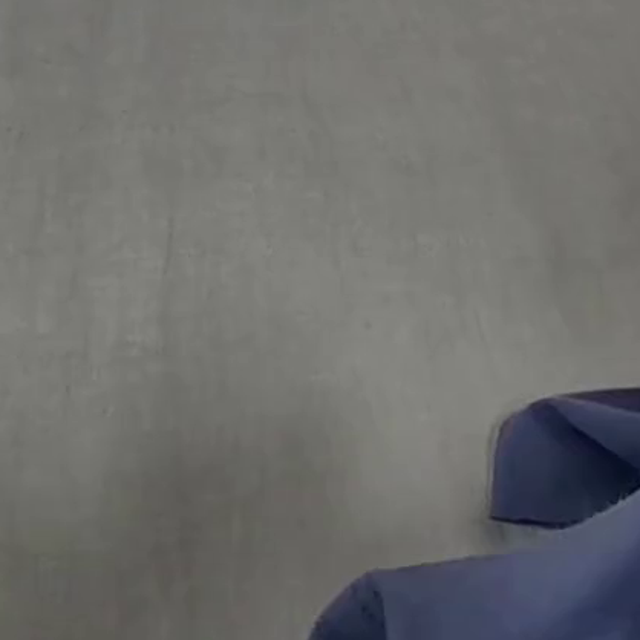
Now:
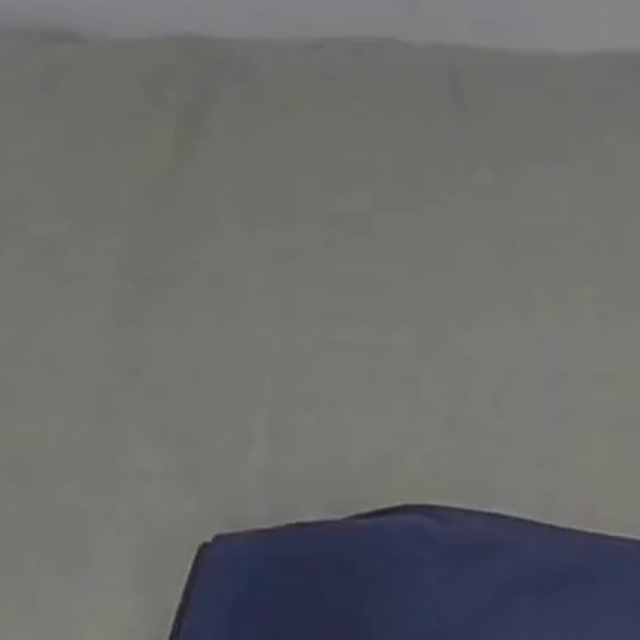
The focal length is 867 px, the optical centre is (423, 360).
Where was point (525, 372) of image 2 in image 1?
out of view
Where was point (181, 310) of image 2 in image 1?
out of view
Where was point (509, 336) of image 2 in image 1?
out of view
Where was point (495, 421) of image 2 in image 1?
out of view
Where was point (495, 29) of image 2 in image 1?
out of view
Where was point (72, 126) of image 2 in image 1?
out of view
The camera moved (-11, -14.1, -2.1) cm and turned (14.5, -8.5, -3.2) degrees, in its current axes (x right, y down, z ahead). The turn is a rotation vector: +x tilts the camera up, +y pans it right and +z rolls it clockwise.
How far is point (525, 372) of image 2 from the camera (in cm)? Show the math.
Match in image 1: out of view, so can't triangulate
Depth by eye ~ 45.4 cm
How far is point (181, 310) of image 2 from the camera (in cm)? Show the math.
Match in image 1: out of view, so can't triangulate
Depth by eye ~ 46.8 cm
